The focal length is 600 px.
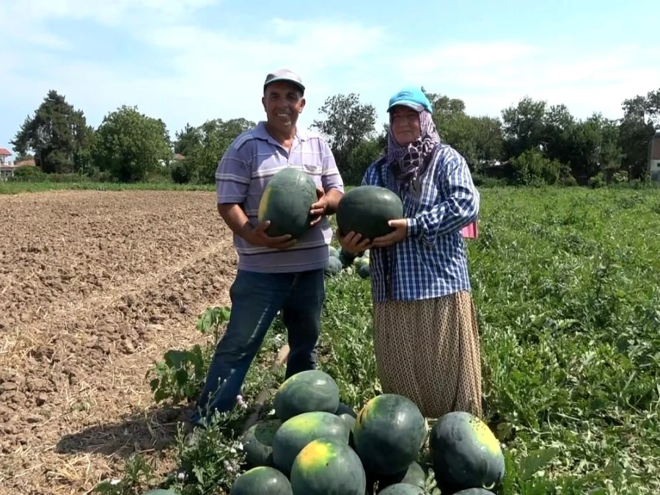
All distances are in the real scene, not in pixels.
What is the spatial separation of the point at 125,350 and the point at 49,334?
38.5 inches

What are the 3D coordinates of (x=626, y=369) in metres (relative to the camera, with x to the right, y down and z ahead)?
(2.19, 0.90, 4.38)

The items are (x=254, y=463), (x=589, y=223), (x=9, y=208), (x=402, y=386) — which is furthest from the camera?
(x=9, y=208)

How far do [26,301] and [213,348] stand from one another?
3731mm

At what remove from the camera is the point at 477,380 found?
349 cm

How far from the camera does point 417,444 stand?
276 cm

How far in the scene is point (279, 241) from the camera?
3519 mm

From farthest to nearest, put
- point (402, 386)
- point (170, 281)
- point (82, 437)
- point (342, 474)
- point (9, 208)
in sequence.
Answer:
point (9, 208)
point (170, 281)
point (82, 437)
point (402, 386)
point (342, 474)

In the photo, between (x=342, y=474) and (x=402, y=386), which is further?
(x=402, y=386)

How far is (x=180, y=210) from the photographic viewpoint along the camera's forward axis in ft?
76.1

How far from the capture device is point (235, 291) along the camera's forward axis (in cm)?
379

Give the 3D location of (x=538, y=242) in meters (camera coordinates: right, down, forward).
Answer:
(3.96, -0.10, 11.27)

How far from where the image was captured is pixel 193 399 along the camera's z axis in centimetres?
464

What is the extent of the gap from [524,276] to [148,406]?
506 centimetres

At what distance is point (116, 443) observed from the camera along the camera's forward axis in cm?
415

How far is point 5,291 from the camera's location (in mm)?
8224

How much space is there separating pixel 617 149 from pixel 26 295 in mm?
65870

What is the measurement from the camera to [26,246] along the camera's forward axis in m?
11.6

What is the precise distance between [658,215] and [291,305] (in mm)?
16674

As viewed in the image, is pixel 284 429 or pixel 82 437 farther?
pixel 82 437

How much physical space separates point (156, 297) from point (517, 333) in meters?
4.84

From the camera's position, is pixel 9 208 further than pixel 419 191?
Yes

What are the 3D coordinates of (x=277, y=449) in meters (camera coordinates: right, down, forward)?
(-0.24, 0.94, 2.77)
